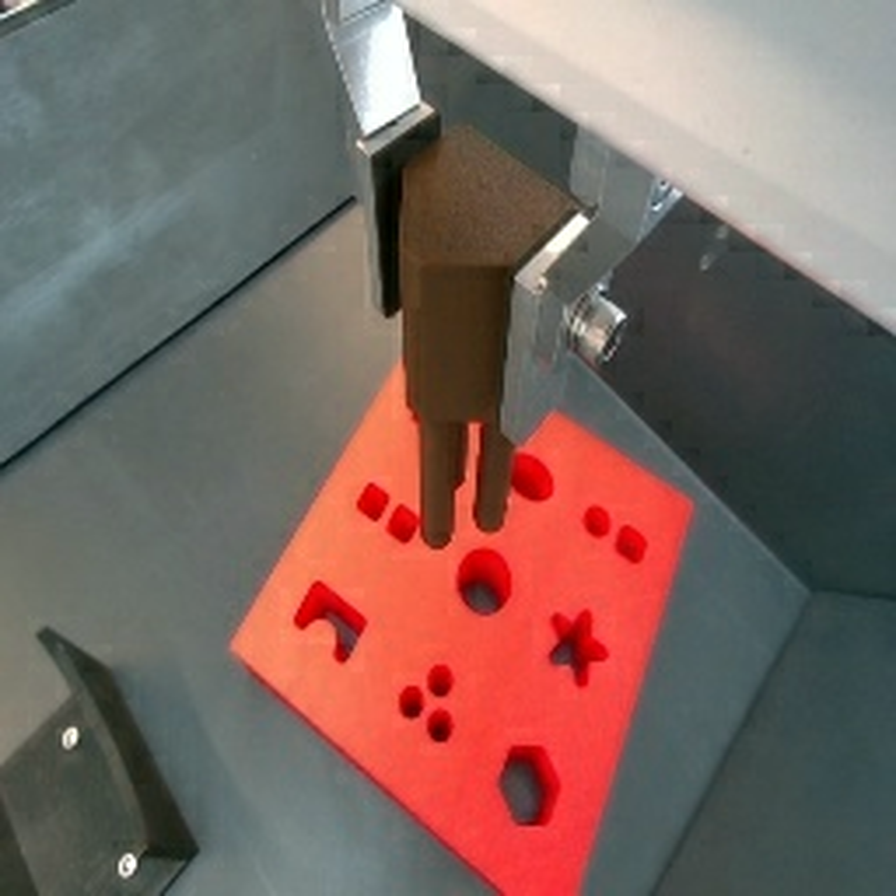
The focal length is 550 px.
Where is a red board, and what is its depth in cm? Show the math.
Pixel: (502, 729)
Endpoints: (305, 518), (632, 713)
Size in pixels = sqrt((632 - 305)^2 + (713 - 518)^2) = 381 px
True size ≈ 23.2 cm
Distance from the camera = focal length * true size / size in pixels = 550 * 23.2 / 381 = 33.5 cm
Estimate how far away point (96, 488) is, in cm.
43.4
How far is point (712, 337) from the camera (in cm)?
40.9
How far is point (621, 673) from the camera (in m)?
0.344
